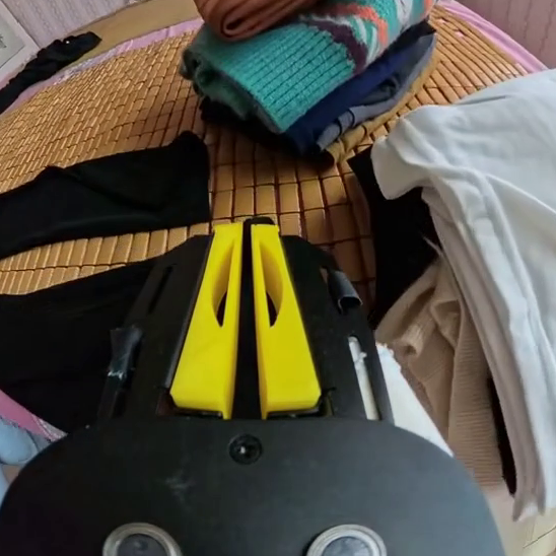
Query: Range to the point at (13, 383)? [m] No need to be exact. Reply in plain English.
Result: It's roughly 0.24 metres from the lens.
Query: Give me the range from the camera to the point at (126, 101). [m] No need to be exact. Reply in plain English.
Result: I'd say 0.43 metres.
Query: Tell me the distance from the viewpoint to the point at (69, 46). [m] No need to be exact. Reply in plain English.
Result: I'd estimate 0.65 metres.
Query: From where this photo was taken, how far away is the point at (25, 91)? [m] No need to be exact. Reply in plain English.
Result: Depth: 0.65 metres.
